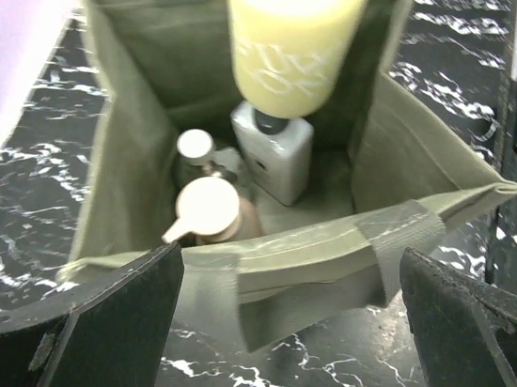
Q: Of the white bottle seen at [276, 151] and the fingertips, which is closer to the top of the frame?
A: The white bottle seen at [276, 151]
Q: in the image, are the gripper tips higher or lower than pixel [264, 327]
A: Higher
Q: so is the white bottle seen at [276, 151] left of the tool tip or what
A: Yes
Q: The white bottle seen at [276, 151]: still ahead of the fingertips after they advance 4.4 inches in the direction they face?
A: Yes
